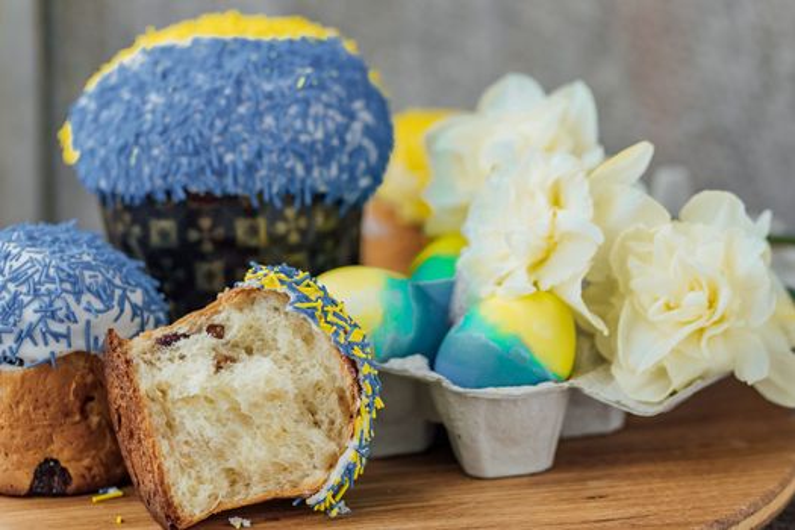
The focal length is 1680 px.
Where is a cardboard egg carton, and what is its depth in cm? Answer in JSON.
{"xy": [500, 415], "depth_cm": 63.8}
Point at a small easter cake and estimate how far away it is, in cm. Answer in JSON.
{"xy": [230, 149], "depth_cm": 68.3}
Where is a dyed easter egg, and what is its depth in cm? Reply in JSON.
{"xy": [511, 342], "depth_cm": 63.2}
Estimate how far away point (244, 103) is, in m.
0.684
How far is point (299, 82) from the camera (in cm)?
69.0
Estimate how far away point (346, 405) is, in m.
0.605
